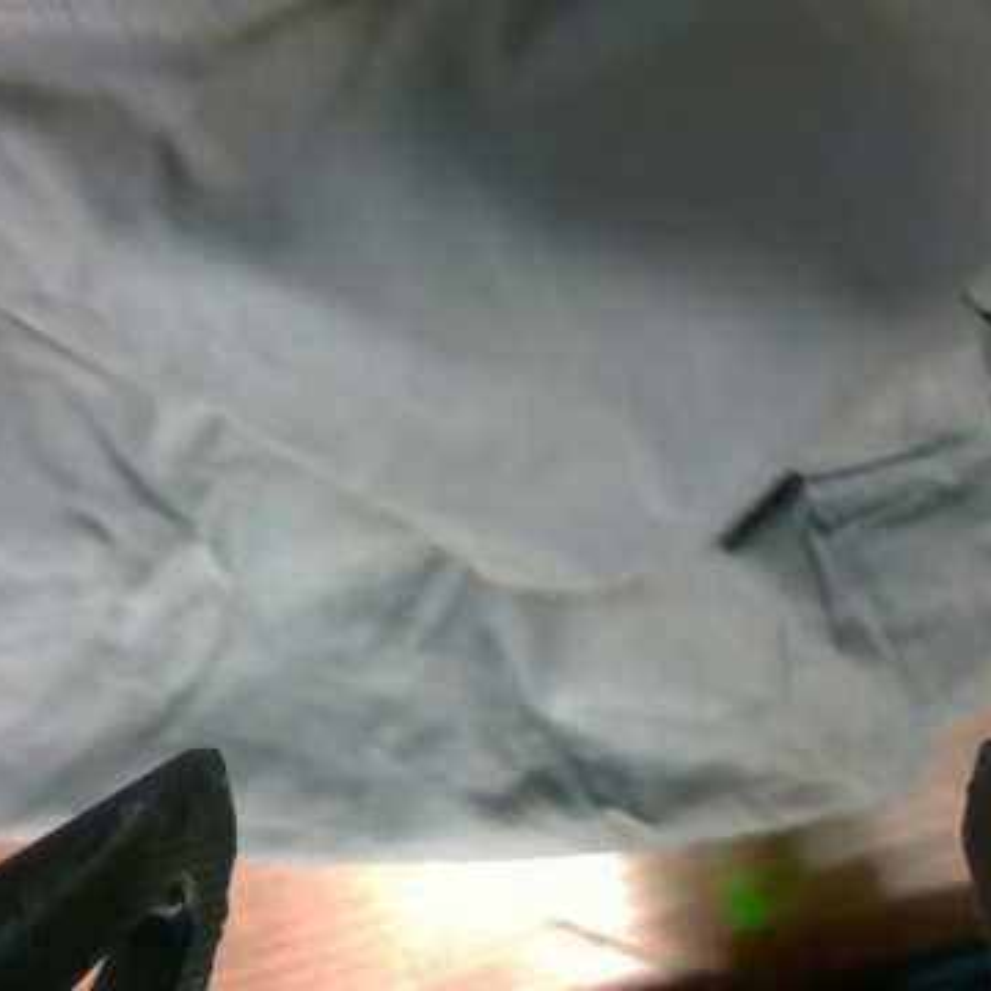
Do you know how far the fingertips are from the grey cloth at 304,331? Reply in plain English.
=> approx 6.8 in
